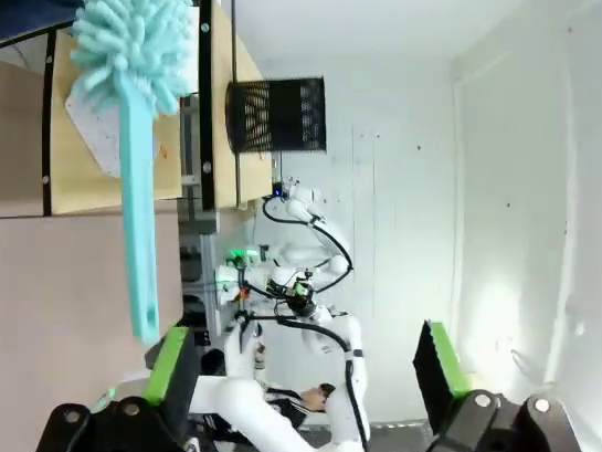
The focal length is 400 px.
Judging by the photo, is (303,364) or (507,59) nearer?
(507,59)

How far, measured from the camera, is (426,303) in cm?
392.2

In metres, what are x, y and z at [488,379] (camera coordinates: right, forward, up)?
(1.610, 2.981, -1.300)

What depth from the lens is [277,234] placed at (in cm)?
367.7

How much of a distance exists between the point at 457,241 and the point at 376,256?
0.856m

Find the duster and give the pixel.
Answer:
(137, 224)

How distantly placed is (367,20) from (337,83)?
919 millimetres

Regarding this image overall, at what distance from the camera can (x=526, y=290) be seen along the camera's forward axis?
253.3 centimetres

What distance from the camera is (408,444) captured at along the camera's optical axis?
12.634 feet

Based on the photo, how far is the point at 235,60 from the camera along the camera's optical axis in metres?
0.390

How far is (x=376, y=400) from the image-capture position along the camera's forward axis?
13.506 feet

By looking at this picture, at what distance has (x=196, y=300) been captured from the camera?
8.556 feet

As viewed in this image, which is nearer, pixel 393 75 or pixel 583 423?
pixel 583 423

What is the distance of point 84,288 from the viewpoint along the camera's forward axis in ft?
2.179

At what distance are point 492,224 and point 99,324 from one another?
3.155 metres

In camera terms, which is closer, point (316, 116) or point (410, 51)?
point (316, 116)

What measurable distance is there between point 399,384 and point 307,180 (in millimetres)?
2406

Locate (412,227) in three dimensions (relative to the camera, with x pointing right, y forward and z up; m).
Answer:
(1.109, 3.860, -0.009)
